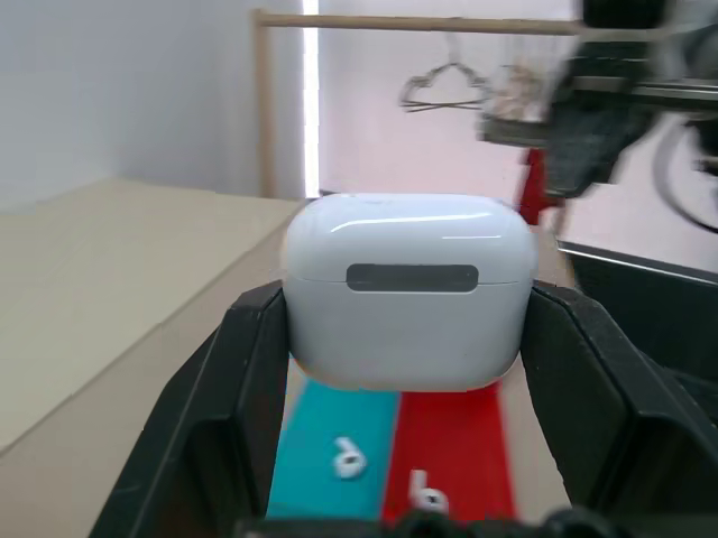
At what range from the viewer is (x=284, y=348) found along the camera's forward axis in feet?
0.311

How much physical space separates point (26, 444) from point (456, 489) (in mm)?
279

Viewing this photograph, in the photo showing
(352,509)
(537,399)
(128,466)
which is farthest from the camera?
(352,509)

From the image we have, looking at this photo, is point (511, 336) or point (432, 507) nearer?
point (511, 336)

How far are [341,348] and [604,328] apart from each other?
0.158ft

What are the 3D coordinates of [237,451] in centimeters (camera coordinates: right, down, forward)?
(-1.7, 2.6, 6.3)

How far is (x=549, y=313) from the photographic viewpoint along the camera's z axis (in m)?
0.085

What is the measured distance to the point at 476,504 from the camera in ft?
0.817

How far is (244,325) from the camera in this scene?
79mm

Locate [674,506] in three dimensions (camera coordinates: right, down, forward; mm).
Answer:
(43, 32, 59)

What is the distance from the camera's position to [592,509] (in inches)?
2.63

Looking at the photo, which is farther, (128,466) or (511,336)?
(511,336)

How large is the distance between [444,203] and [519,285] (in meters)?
0.021

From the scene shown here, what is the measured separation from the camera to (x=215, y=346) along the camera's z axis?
72mm

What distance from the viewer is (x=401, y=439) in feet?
0.955

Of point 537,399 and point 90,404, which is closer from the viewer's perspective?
point 537,399

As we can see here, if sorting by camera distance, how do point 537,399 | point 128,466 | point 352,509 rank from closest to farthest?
point 128,466 → point 537,399 → point 352,509

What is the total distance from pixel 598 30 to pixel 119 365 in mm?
399

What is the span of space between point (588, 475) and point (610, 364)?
1.8cm

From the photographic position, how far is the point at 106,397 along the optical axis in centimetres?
33.3

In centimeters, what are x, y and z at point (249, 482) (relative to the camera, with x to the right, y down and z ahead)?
(-1.6, 3.2, 6.6)

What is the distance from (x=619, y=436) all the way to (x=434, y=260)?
40mm

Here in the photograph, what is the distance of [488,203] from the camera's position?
0.283 ft
